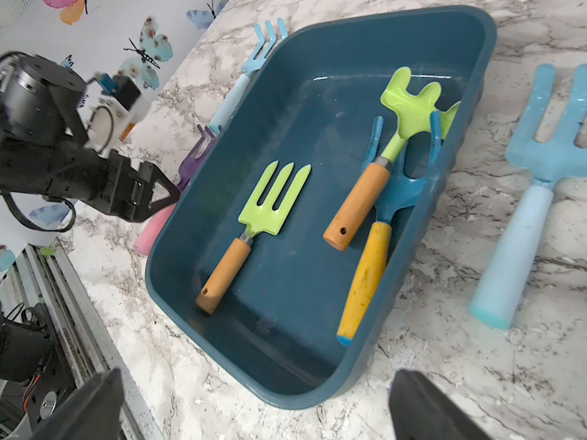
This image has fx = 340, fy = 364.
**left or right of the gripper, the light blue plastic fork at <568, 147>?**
right

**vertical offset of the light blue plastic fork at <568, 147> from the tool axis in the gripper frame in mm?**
5 up

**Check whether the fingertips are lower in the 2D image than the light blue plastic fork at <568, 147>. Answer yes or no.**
yes

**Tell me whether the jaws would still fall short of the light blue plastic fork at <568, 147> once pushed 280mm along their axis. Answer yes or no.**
no

